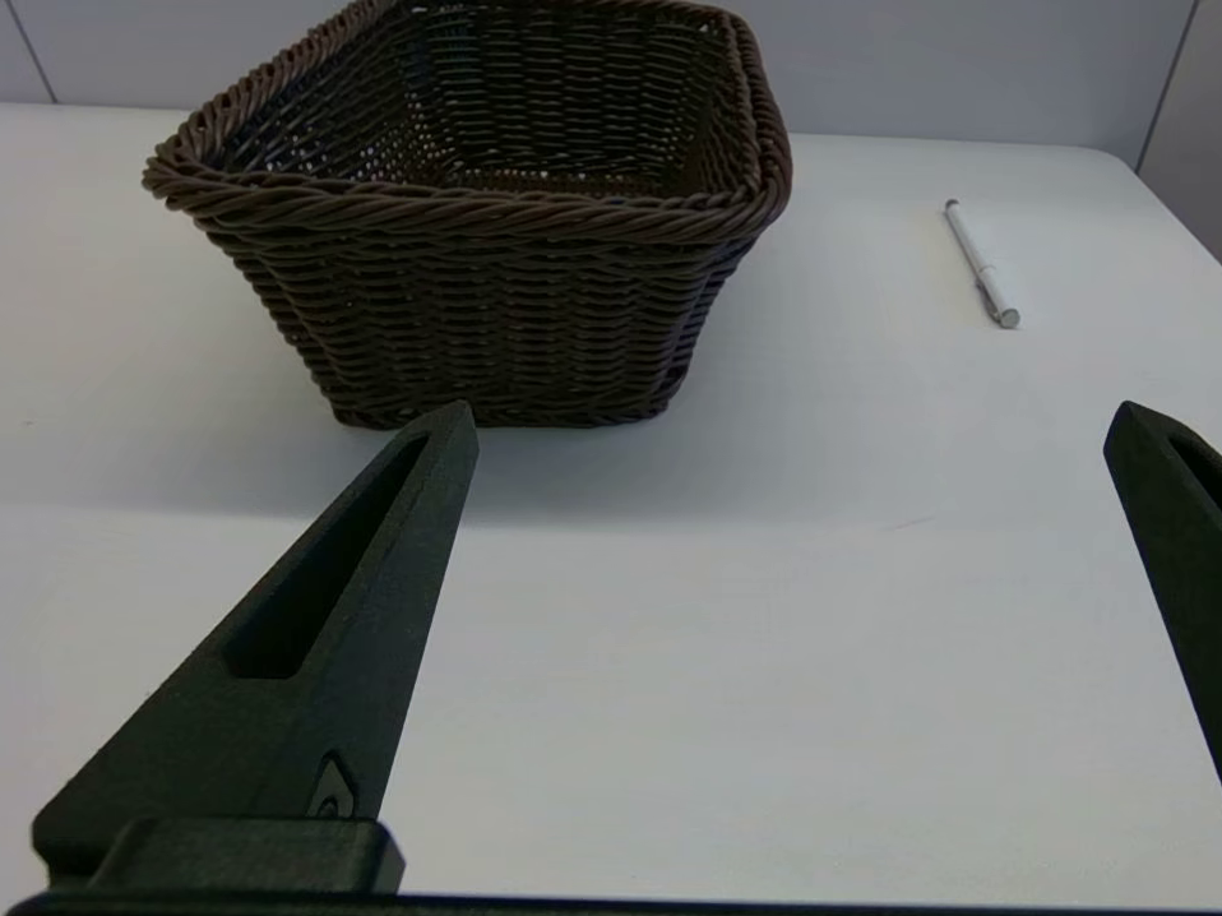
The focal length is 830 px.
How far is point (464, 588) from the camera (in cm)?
26.5
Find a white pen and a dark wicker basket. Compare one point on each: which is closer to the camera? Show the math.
White pen: pixel (1001, 314), depth ≈ 41.1 cm
Dark wicker basket: pixel (481, 276), depth ≈ 26.6 cm
Comparison: 26.6 < 41.1
Closer to the camera: dark wicker basket
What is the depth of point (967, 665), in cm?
24.7
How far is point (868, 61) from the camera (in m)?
0.572
